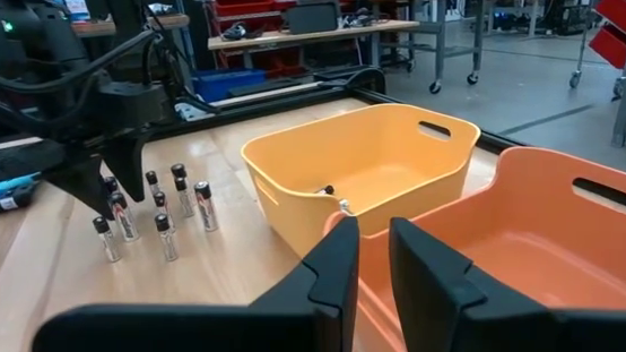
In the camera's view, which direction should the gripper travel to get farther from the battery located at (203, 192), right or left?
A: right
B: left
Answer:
A
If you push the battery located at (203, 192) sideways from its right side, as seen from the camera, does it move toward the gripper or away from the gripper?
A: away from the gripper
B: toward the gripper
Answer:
A
